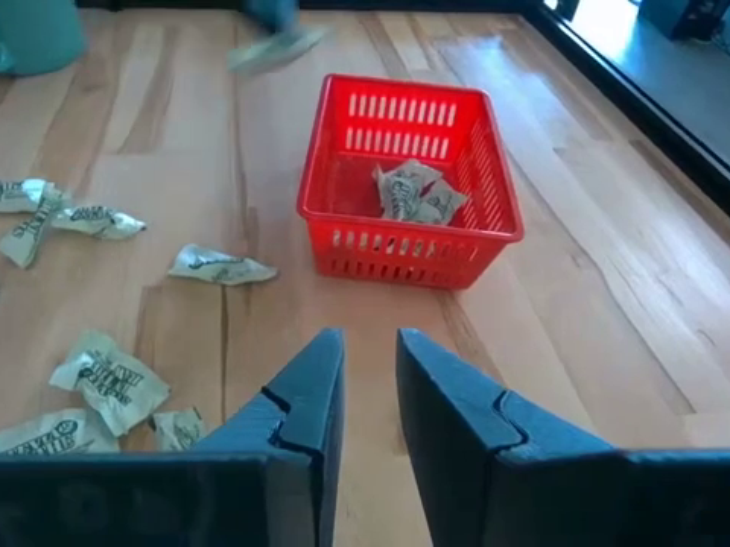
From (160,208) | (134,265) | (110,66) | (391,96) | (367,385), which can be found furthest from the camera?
(110,66)

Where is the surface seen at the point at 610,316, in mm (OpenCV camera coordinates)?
(141, 25, 294)

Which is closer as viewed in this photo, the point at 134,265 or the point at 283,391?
the point at 283,391

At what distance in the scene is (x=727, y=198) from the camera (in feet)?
1.23

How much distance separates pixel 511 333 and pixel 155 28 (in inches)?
18.34

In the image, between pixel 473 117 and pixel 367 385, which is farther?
pixel 473 117

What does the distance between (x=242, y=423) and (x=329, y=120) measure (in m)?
0.29

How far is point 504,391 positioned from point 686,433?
0.22 meters

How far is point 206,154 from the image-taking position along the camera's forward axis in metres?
0.36

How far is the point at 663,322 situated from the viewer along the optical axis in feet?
0.97

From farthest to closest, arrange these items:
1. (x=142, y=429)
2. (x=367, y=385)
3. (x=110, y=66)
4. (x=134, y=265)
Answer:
(x=110, y=66)
(x=134, y=265)
(x=367, y=385)
(x=142, y=429)

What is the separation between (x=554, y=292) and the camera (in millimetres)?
302

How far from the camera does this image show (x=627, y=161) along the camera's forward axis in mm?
410

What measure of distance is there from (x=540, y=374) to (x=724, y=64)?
330.5 centimetres

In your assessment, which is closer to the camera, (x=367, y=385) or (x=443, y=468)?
(x=443, y=468)

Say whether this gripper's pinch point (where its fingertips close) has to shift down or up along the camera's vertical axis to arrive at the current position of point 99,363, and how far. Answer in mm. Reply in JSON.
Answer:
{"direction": "down", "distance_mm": 25}

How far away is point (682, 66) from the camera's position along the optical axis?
105.79 inches

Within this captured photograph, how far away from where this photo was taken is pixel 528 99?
1.531 feet

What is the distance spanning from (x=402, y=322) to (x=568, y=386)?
0.09 meters

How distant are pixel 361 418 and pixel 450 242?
0.317ft

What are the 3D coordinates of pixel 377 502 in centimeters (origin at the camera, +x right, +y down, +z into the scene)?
(0.5, 9.6, 20.8)

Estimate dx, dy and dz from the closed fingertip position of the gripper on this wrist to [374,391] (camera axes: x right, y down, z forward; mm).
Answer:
(1, 39, 133)

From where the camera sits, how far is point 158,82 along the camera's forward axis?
0.42 m

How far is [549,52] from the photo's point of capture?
549 millimetres

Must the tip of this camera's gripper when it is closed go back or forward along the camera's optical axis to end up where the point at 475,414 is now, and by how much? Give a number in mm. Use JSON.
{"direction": "back", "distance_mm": 40}

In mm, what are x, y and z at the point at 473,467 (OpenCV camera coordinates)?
(15, 26, 68)

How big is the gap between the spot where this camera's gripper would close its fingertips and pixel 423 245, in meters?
0.15
